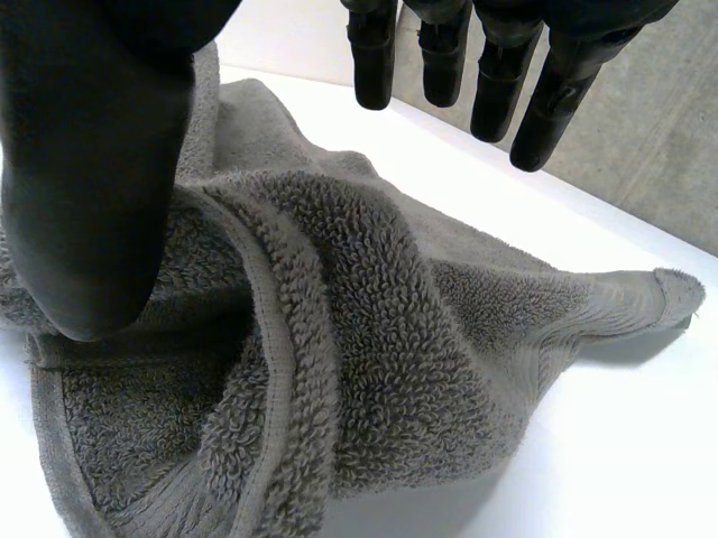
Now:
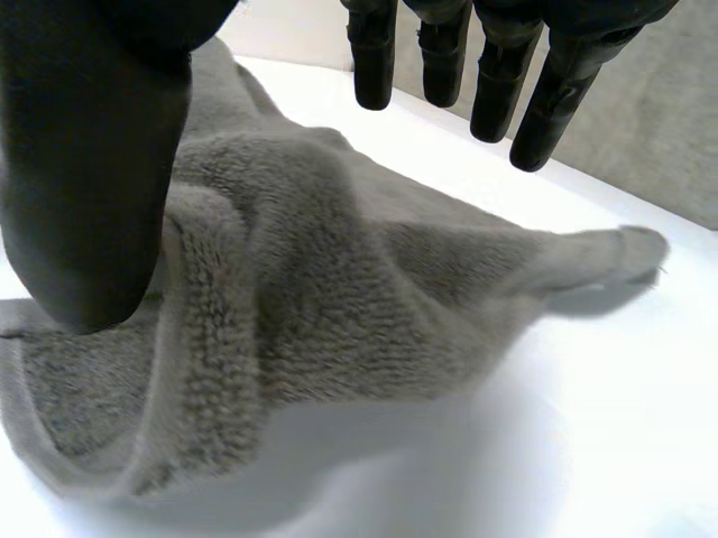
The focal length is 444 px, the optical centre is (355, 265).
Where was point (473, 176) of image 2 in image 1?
[500, 206]
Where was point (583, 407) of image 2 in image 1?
[620, 467]
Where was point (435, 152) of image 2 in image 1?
[461, 180]
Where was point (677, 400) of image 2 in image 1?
out of view
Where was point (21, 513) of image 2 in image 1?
out of view
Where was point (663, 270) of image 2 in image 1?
[696, 315]
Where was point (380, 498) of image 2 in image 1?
out of view
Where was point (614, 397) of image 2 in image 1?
[652, 456]
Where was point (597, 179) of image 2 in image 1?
[623, 212]
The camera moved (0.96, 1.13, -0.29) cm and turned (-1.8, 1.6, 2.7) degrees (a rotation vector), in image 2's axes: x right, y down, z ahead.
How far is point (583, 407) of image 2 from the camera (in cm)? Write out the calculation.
Same point in image 1: (620, 467)
Lens distortion: small
With the camera's turn undone = (620, 467) rotated by (1.8, -1.6, -2.7) degrees = (609, 435)
Parallax in y = 435 - 407 = 28 px
Pixels from centre = 435 - 265 = 170 px
Depth = (focal length · move down - pixels from centre · move ahead) / parallax = (444 · 1.13 - 170 · (-0.29)) / 28 = (501.72 - (-49.3)) / 28 = 551.02 / 28 = 19.7 cm
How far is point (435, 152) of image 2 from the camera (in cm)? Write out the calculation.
Same point in image 1: (461, 180)
Lens distortion: small
With the camera's turn undone = (461, 180) rotated by (1.8, -1.6, -2.7) degrees = (444, 161)
Parallax in x = 444 - 435 = 9 px, too small to triangulate
Estimated depth ≈ 51.2 cm
